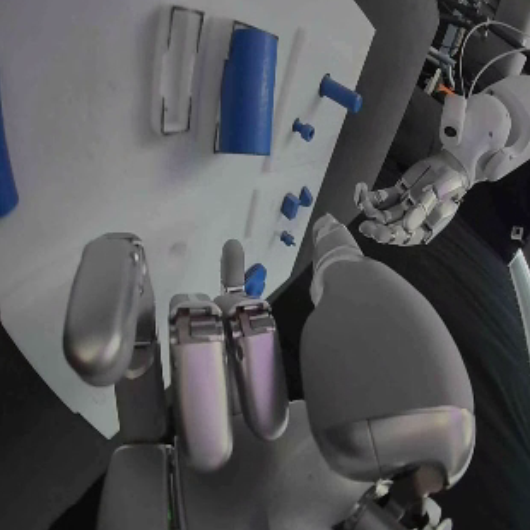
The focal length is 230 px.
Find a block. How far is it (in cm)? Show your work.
Location: (250, 88)
Edges: (242, 152), (251, 26)
Size in the image = sqrt((251 - 242)^2 + (152 - 26)^2) = 126 px
Actual size: about 5.9 cm
Distance = focal length * actual size / size in the image = 230 * 5.9 / 126 = 10.8 cm
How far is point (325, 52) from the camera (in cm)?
18.6
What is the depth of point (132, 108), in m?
0.094
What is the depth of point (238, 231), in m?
0.237
